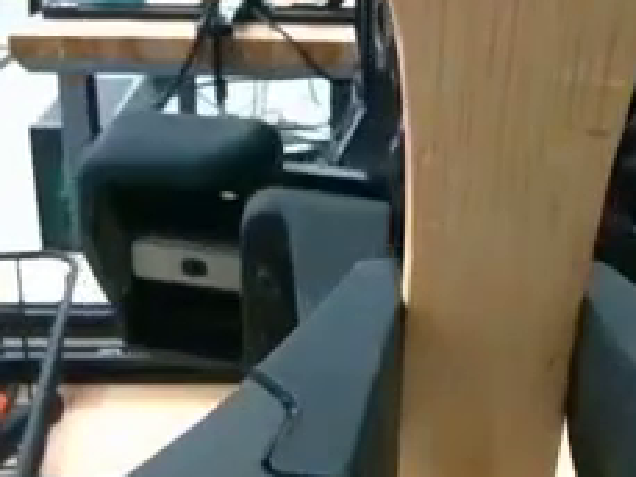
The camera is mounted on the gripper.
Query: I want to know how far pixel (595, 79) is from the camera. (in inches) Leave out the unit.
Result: 3.1
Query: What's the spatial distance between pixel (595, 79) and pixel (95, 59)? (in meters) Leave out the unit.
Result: 1.609
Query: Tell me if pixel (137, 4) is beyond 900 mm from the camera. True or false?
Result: True
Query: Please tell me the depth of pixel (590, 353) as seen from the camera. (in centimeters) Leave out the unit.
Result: 8.9
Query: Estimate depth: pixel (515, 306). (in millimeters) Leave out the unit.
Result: 90
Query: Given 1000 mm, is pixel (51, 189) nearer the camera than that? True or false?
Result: False
